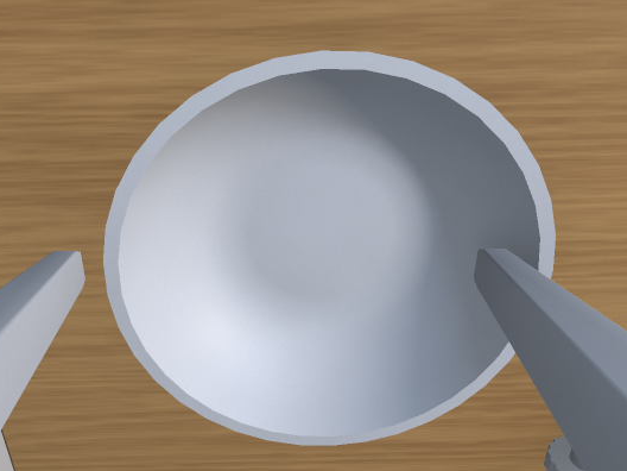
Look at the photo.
Estimate depth: the bowl located at (323, 246). (in cm) Number only.
13.1
Let me check the distance from the bowl located at (323, 246) to the point at (529, 107). (in cm) Number only.
5.7
how about the point at (458, 465), is it farther than 10 centimeters from the camera
Write 1 for yes and 0 for no.
1
